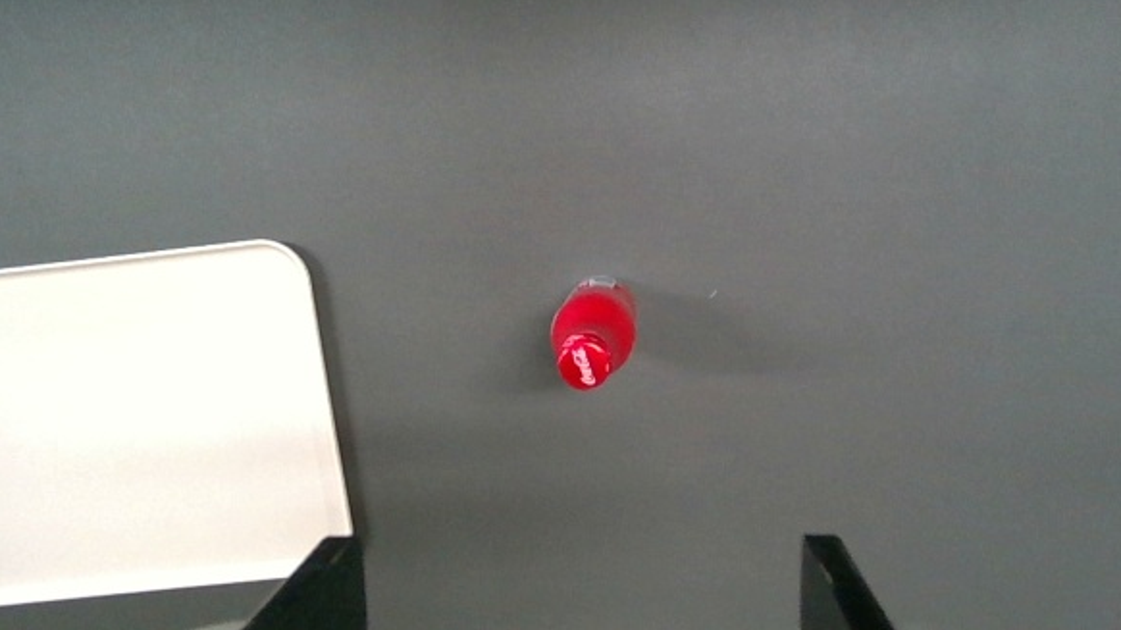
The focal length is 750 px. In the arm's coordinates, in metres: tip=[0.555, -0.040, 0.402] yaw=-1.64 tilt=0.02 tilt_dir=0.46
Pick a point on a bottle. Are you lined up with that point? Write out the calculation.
Bottle: pixel (594, 322)
Where the gripper would land: (610, 339)
Error right in the picture ≈ -0.010 m
Error up in the picture ≈ 0.008 m
Picture right, in the arm's axes = (cos(yaw), sin(yaw)) = (cos(-1.64), sin(-1.64)) = (-0.069, -0.998)
Picture up, in the arm's axes = (-sin(yaw), cos(yaw)) = (0.998, -0.069)
Move = error right × picture right + error up × picture up = -0.010 × (-0.069, -0.998) + 0.008 × (0.998, -0.069) = (0.009, 0.009) m
Target = tip + move = (0.555, -0.040) + (0.009, 0.009) = (0.564, -0.031) m
Length of the move = √(0.009² + 0.009²) = 0.013 m
Lined up (within 0.02 m)? 0.013 < 0.02, so yes
